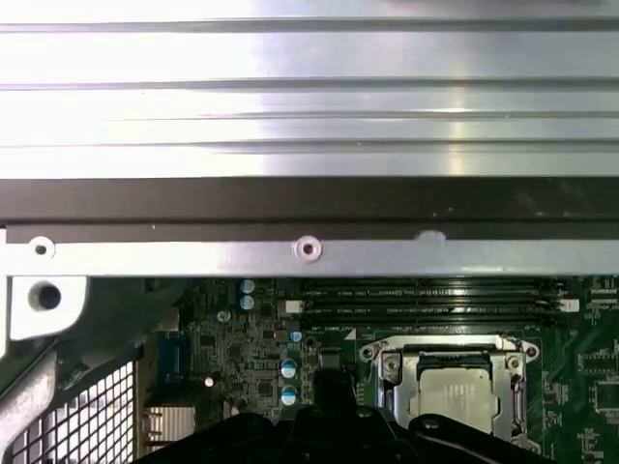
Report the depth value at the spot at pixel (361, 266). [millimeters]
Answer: ~71 millimeters
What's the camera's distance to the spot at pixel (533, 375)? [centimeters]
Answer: ~21.9 centimeters
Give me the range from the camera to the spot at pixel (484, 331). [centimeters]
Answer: ~21.8 centimeters
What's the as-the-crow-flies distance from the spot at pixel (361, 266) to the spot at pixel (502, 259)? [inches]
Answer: ~1.0 inches
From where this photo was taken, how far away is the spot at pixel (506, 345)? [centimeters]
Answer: ~21.8 centimeters
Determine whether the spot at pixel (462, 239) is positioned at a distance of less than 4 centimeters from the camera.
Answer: no
